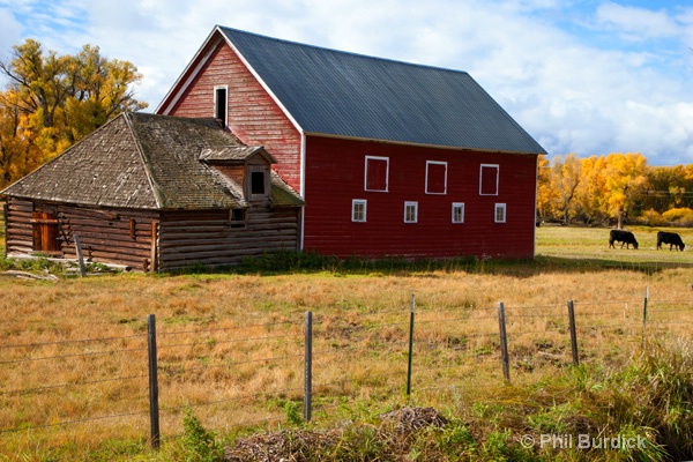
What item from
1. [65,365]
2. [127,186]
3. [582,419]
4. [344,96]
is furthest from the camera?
[344,96]

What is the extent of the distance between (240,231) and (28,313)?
11895 millimetres

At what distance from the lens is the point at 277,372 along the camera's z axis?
1232cm

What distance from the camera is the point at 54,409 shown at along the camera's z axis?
10312 millimetres

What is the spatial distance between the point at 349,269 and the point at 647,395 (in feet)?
69.3

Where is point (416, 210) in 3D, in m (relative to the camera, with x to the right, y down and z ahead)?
(3.09, -0.89, 34.34)

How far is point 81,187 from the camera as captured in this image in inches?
1112

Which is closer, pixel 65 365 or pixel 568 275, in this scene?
pixel 65 365

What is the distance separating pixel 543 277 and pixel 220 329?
16464 millimetres

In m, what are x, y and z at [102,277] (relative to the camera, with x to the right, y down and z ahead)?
(-7.89, 1.51, 25.12)

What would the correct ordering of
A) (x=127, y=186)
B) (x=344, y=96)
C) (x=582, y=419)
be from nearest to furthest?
(x=582, y=419) < (x=127, y=186) < (x=344, y=96)

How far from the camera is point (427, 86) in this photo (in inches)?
1582

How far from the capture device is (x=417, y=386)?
11.8 m

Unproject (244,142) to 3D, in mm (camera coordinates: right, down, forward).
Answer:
(-4262, -3684, 32438)

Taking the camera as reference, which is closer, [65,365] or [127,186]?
[65,365]

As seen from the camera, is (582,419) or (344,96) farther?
(344,96)

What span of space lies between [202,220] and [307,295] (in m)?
7.39

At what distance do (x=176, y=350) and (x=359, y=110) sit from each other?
21.2 metres

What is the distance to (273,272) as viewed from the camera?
28188 millimetres

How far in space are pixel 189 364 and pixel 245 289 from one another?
992 cm

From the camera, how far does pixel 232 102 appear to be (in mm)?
32906

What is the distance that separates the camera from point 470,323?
55.9 feet

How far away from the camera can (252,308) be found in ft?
62.8
